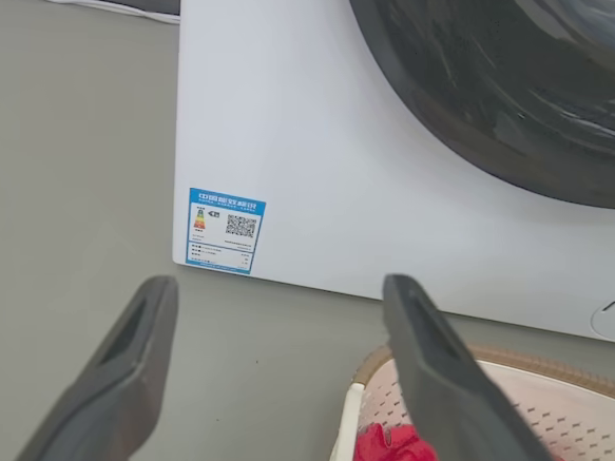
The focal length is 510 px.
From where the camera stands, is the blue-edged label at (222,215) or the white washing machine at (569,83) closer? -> the white washing machine
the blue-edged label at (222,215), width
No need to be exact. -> 6 cm
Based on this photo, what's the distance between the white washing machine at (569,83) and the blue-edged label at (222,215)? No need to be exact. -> 28 cm
